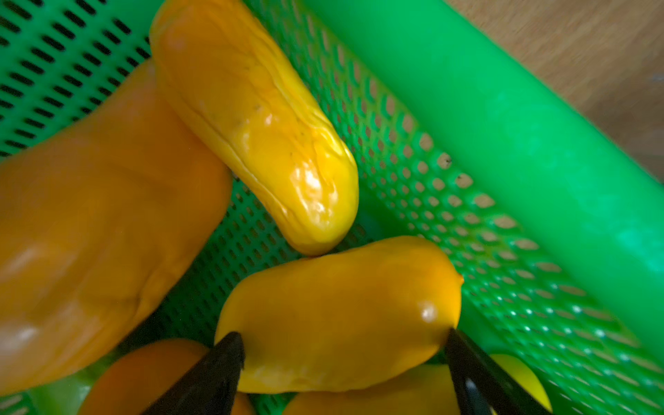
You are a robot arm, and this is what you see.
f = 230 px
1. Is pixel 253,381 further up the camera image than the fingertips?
no
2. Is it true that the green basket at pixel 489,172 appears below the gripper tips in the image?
no
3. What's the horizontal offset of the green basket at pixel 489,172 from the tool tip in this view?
3.6cm to the right
